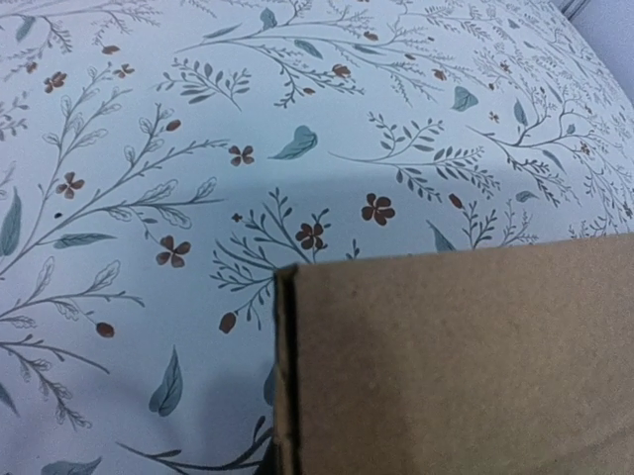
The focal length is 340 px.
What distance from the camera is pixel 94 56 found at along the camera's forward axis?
0.156 meters

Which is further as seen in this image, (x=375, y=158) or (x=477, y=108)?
(x=477, y=108)

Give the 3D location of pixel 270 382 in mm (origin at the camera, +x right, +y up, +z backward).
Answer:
(-16, -57, -118)

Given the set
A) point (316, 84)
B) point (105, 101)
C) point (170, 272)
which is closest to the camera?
point (170, 272)

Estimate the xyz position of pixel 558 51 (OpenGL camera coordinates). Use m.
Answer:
(0.317, 0.235, -0.316)

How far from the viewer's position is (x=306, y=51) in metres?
0.189

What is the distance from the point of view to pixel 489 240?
0.544 ft

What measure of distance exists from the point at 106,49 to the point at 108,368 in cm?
18.0

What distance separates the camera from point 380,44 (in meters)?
0.210

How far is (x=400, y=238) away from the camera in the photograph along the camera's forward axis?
0.153 metres

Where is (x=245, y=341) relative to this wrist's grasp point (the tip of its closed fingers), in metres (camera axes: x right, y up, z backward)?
(-0.026, 0.011, -0.029)

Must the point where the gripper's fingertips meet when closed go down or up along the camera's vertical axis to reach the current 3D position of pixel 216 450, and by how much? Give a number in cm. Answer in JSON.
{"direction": "down", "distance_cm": 2.8}

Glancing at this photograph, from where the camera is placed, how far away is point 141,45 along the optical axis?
16.6 cm

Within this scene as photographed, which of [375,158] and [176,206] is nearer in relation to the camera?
[176,206]

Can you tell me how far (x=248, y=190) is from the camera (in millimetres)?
145

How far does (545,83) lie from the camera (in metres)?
0.261

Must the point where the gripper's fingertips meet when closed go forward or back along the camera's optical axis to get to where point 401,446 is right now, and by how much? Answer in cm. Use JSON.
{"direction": "back", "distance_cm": 5.5}

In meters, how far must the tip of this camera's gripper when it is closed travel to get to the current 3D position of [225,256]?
0.069

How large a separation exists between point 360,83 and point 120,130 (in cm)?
13.6

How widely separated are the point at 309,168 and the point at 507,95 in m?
0.192

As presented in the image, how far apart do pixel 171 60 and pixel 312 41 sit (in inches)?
3.52

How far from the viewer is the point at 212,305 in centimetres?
12.4

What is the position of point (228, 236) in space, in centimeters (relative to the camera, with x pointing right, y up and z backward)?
(-3.5, -0.1, -13.6)

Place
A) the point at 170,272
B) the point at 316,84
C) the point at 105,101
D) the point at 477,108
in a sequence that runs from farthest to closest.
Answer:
the point at 477,108 > the point at 316,84 > the point at 105,101 > the point at 170,272

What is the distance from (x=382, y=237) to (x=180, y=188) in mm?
93

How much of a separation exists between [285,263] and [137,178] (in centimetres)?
7.7

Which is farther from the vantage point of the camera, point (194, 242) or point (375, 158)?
point (375, 158)
